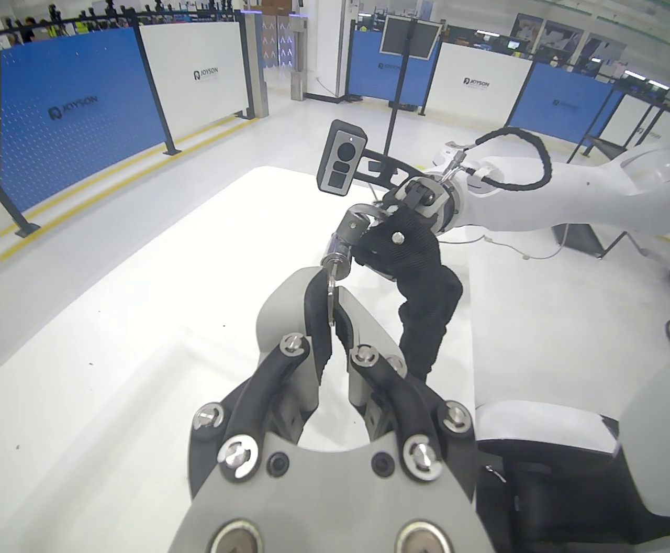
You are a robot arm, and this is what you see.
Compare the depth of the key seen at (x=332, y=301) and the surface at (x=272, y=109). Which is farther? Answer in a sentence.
Between the key seen at (x=332, y=301) and the surface at (x=272, y=109), the one lying at greater depth is the surface at (x=272, y=109).

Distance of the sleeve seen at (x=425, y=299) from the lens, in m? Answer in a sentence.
The camera sees the sleeve seen at (x=425, y=299) at a depth of 0.179 meters.

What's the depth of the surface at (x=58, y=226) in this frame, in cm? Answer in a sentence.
From where the picture was taken, the surface at (x=58, y=226) is about 166.9 centimeters away.

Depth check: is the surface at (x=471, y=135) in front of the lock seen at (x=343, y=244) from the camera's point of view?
No

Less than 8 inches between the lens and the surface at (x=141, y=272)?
No

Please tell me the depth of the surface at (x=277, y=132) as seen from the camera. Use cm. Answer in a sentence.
The surface at (x=277, y=132) appears at a camera distance of 285.1 centimeters.

